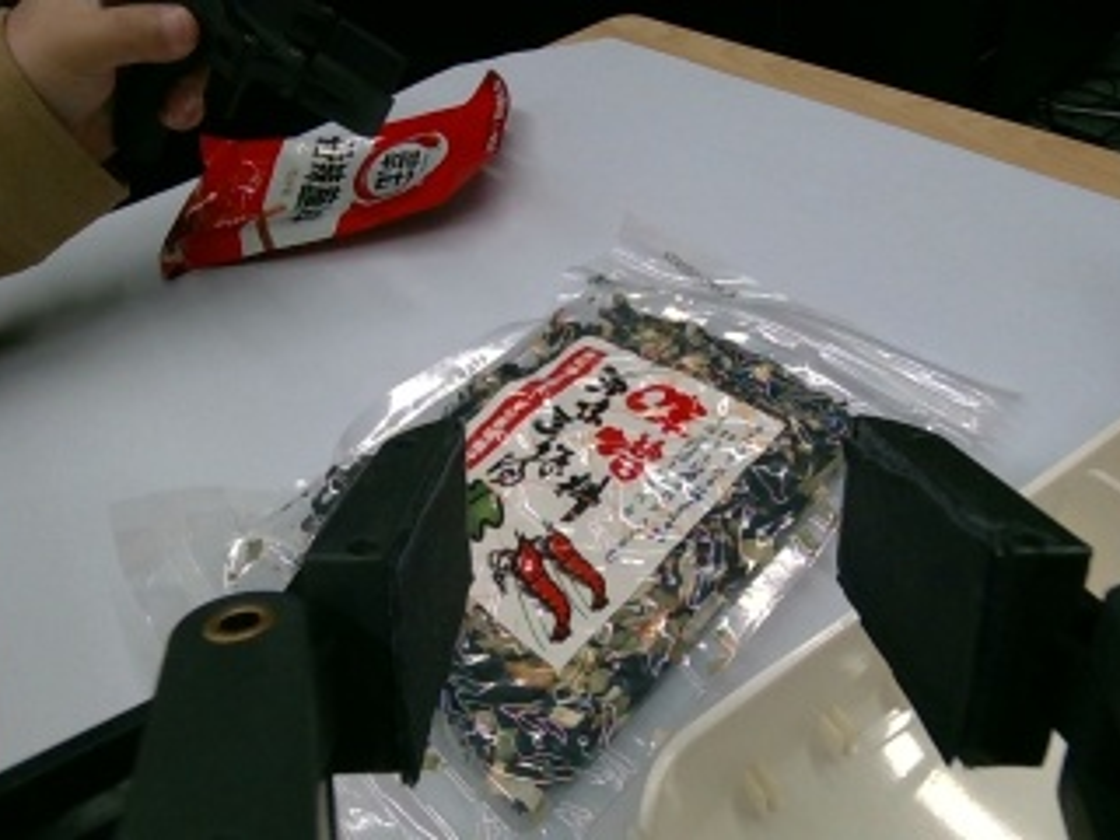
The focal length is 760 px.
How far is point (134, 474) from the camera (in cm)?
33.4
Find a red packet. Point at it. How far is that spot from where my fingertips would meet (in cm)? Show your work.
Where the fingertips would meet: pixel (650, 478), depth: about 11.2 cm
Red packet: pixel (295, 190), depth: about 48.0 cm
Ahead = object depth - fingertip depth = 48.0 - 11.2 = 36.8 cm
Right of the fingertips: about -19.5 cm
Down from the fingertips: about -15.5 cm
Total distance = sqrt(ahead^2 + right^2 + down^2) = sqrt(36.8^2 + (-19.5)^2 + (-15.5)^2) = 44.4 cm
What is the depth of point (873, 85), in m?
0.515
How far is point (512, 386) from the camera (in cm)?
30.6
